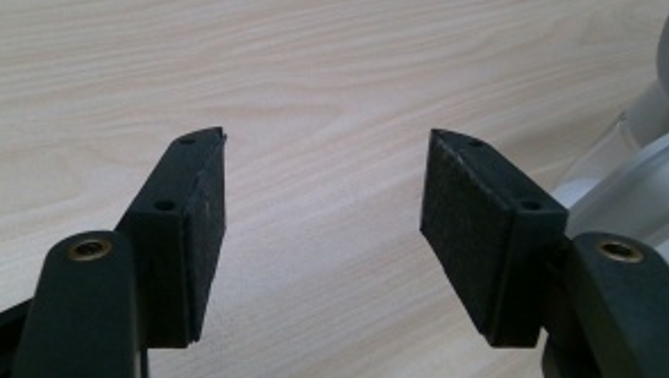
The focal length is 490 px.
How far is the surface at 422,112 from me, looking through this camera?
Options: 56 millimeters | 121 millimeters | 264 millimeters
264 millimeters
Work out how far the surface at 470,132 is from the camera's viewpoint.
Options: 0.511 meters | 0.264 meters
0.264 meters
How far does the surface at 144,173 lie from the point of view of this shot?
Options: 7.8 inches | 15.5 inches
7.8 inches
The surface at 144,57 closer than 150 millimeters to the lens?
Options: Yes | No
No
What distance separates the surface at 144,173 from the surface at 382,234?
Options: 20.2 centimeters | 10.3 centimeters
10.3 centimeters
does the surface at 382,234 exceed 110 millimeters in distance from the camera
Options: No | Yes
Yes
